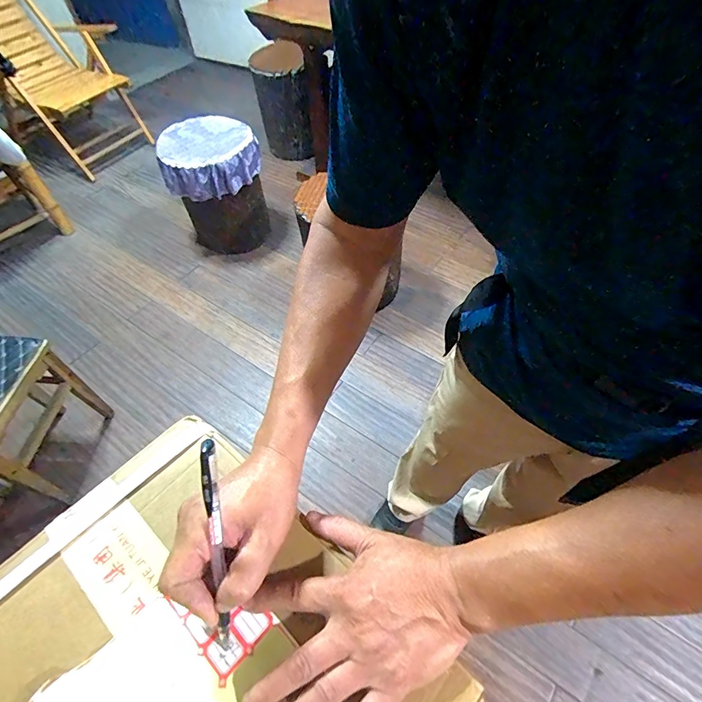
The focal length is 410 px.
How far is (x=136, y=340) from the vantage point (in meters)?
1.646

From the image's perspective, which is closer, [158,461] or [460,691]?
[460,691]

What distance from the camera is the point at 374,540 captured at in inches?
12.64

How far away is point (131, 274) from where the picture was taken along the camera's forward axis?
1.889 meters

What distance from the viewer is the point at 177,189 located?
1586 millimetres

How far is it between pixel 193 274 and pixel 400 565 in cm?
177.7

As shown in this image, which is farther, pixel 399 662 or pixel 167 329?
pixel 167 329

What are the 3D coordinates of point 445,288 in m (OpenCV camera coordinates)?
(0.410, -0.272, 1.760)

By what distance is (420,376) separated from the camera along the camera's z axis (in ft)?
4.907

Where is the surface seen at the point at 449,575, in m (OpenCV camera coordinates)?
(0.070, 0.159, 0.287)

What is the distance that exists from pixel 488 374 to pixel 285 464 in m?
0.312

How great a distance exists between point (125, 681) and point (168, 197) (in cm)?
233.5

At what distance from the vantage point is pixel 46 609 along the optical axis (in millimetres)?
318

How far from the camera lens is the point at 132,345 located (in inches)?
64.26

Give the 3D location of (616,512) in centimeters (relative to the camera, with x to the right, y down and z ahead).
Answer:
(15.3, 9.3, 23.4)

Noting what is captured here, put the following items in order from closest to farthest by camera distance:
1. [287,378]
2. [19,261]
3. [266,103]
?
[287,378]
[19,261]
[266,103]

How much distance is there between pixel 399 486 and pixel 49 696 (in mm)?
884

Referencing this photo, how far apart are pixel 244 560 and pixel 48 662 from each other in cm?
17.1

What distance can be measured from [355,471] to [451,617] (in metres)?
1.045

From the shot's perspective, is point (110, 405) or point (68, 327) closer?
point (110, 405)

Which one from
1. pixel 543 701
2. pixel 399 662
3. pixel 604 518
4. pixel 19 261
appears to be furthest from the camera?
pixel 19 261

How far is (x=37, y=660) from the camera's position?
0.297 metres

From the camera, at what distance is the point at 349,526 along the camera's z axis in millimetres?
334
